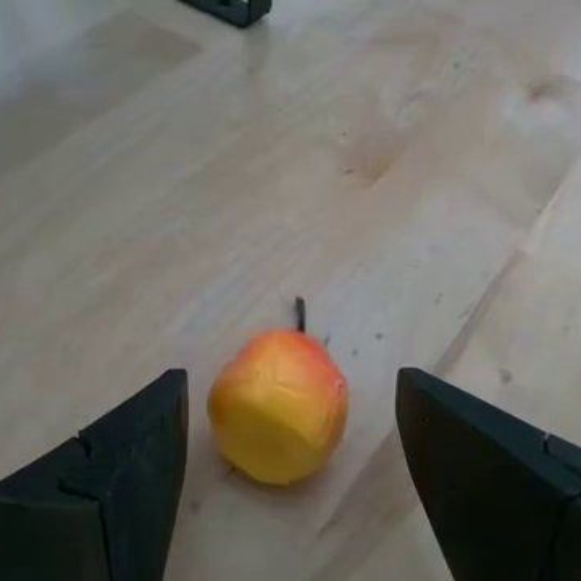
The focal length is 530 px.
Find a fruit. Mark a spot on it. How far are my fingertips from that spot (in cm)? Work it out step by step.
Where the fingertips would meet: pixel (289, 388), depth ≈ 11.0 cm
Fruit: pixel (278, 396), depth ≈ 9.9 cm
Ahead = object depth - fingertip depth = 9.9 - 11.0 = -1.1 cm
Right of the fingertips ≈ -0.3 cm
Down from the fingertips ≈ 0.0 cm
Total distance = √(ahead² + right² + down²) = √((-1.1)² + (-0.3)² + 0.0²) = 1.1 cm
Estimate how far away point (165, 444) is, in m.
0.084
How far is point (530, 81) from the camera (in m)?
0.200
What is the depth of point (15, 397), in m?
0.123
